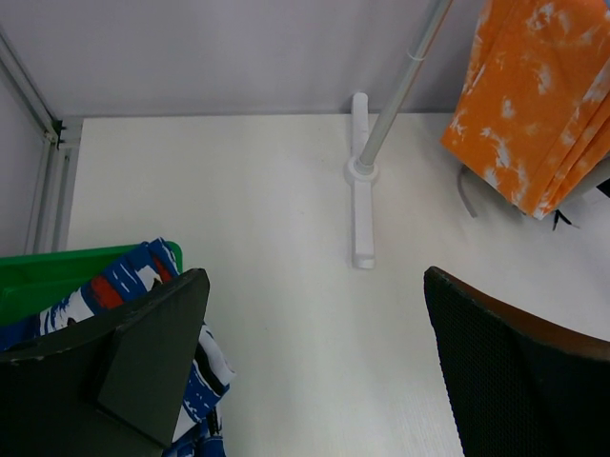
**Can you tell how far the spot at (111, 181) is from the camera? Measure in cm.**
59 cm

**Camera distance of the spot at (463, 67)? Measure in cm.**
71 cm

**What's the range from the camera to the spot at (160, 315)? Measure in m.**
0.11 m

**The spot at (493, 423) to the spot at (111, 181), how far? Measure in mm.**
625 mm

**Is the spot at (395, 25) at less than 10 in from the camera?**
nope

